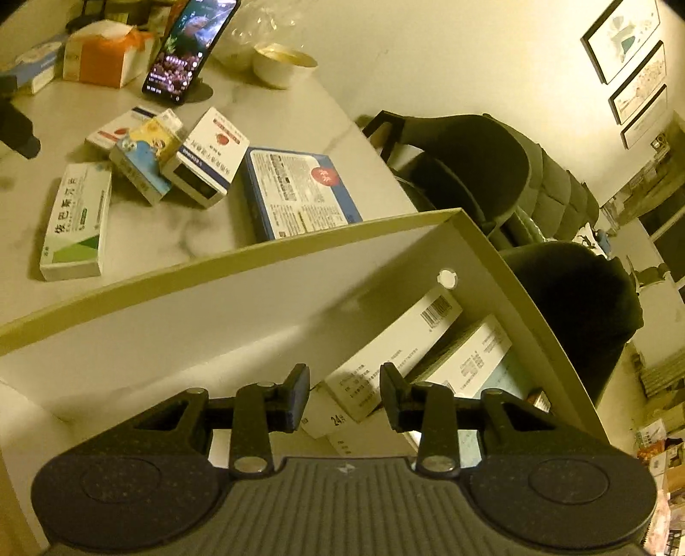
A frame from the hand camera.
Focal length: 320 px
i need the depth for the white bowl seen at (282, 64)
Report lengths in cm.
40.2 cm

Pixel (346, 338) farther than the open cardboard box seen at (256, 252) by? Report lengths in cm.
14.6 cm

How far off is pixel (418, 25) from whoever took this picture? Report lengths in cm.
66.1 cm

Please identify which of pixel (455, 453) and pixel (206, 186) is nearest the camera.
pixel (455, 453)

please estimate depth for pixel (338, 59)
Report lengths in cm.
71.3 cm

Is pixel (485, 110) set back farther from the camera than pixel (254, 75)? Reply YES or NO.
YES

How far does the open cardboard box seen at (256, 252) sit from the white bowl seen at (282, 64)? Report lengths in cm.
45.9 cm

